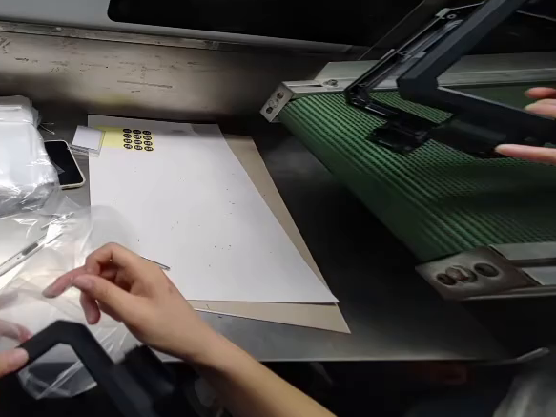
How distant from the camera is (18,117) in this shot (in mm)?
381

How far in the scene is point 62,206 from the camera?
0.402 metres

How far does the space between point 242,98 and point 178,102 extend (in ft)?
0.460

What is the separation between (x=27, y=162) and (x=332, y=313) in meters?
0.499

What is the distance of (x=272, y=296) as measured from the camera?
526 millimetres

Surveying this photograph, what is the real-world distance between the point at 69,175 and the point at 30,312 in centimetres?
29.3

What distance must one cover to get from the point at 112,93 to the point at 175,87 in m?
0.131

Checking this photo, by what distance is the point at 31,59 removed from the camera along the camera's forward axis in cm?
38.2

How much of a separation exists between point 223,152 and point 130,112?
228 millimetres

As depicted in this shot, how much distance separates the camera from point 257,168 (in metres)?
0.718

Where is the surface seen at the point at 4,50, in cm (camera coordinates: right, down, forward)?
(-39.5, -34.9, 34.0)

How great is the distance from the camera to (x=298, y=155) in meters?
0.821

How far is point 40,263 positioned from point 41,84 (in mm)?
446

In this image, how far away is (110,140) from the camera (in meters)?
0.561

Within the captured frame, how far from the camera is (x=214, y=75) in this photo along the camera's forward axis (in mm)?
623

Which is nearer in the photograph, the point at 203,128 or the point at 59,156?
the point at 59,156

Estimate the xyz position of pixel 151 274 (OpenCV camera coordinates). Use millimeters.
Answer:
(-73, 64, 217)

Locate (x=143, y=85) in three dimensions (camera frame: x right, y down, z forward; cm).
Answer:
(-20.9, -31.6, 56.1)

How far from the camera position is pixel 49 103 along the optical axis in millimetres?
482
